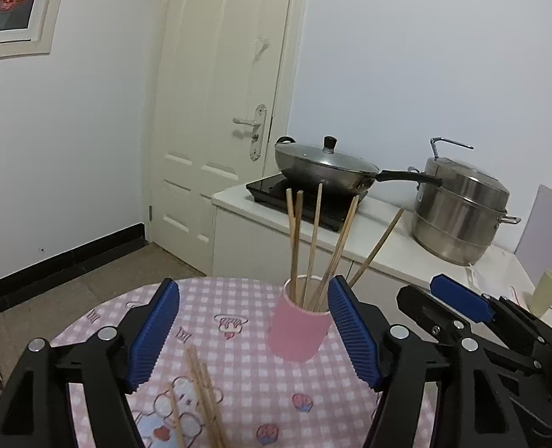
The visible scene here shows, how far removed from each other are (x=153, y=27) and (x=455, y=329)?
1.826m

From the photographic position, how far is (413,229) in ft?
2.219

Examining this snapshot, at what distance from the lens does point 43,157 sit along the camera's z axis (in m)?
0.936

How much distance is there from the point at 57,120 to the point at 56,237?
0.681 metres

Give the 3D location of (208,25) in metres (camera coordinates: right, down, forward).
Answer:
(-0.323, -1.006, 1.032)

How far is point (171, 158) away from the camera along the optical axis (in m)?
1.417

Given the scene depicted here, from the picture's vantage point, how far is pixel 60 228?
1.162 m

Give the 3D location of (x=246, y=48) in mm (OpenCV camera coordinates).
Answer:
(-115, -783, 989)

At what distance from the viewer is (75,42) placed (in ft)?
2.646

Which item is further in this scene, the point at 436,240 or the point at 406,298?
the point at 436,240

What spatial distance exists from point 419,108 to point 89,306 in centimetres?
173.6

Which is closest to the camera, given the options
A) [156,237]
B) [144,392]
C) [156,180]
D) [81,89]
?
[144,392]

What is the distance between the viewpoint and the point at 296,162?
2.185 ft

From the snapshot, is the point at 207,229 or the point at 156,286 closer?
the point at 156,286

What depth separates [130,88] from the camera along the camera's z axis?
124.6 centimetres

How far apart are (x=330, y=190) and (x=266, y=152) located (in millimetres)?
523

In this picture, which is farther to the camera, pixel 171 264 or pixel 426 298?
pixel 171 264

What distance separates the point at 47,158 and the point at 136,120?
0.614 meters

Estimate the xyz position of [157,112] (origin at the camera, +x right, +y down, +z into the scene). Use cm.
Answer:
(-70.0, -66.4, 136.5)

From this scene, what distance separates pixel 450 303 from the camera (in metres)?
0.158

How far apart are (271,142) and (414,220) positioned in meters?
0.674

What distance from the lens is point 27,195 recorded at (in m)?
0.909

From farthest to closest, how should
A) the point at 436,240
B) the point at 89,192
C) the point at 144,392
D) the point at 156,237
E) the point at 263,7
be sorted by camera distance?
the point at 156,237, the point at 89,192, the point at 263,7, the point at 436,240, the point at 144,392
